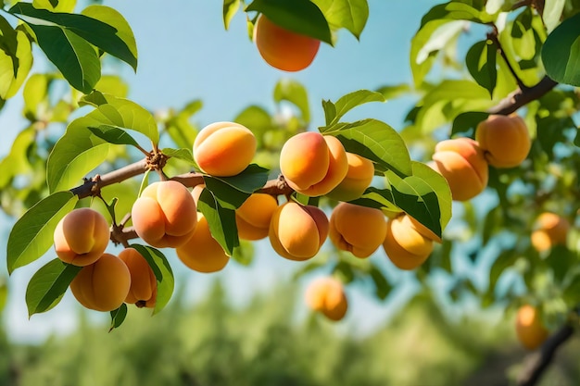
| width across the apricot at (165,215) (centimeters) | 4.7 |
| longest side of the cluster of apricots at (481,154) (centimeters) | 8.3 |
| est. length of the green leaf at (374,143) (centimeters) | 6.4 |
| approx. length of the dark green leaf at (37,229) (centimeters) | 6.9 |
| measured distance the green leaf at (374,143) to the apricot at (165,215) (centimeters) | 15.3 |
